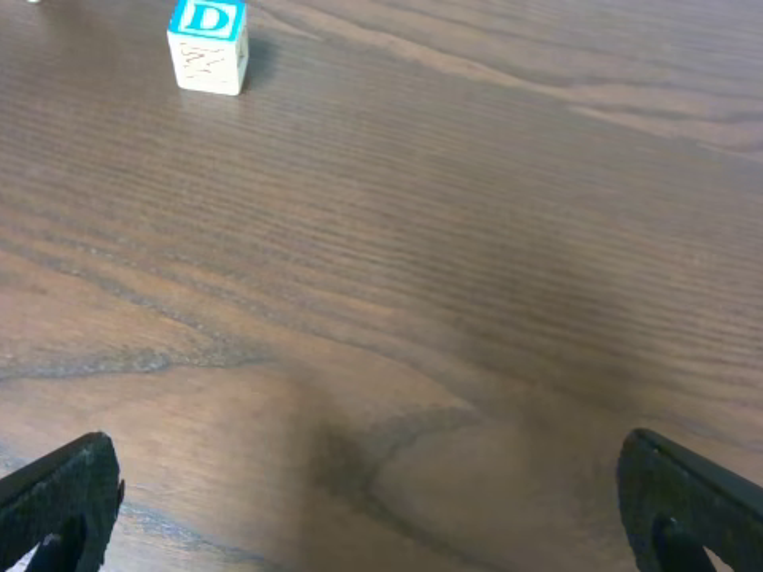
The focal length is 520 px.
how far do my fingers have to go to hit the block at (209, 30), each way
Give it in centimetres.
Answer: 6.7 centimeters left, 7.9 centimeters up and 17.6 centimeters forward
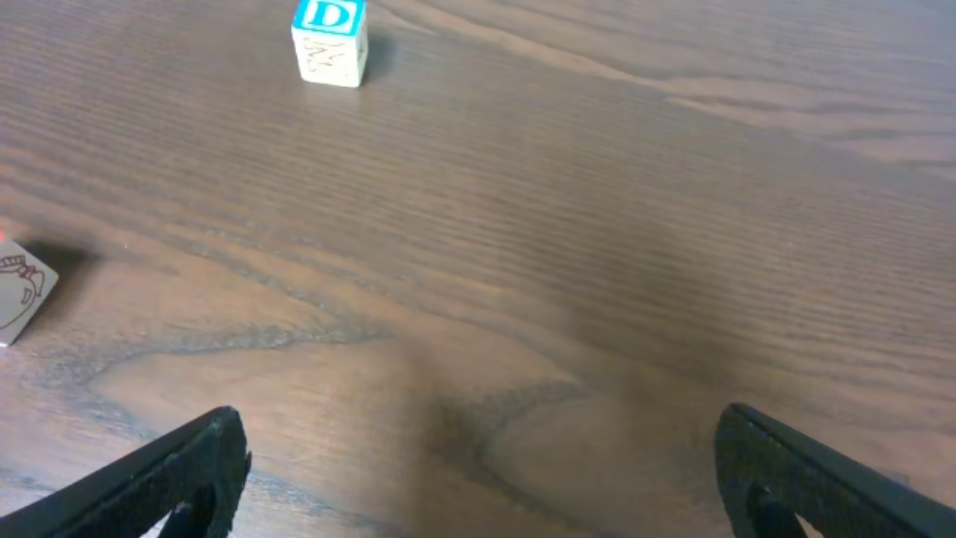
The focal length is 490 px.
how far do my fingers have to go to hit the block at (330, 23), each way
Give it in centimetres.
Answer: 6.7 centimeters left, 8.1 centimeters up and 17.8 centimeters forward
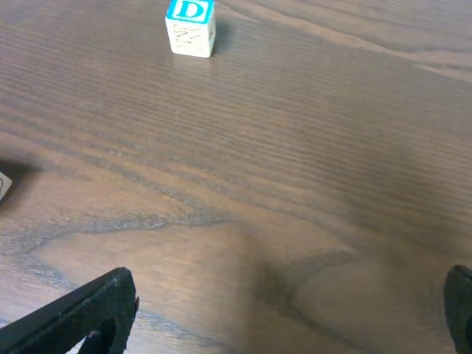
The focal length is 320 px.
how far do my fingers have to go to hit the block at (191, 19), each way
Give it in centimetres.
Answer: 6.7 centimeters left, 7.9 centimeters up and 17.5 centimeters forward
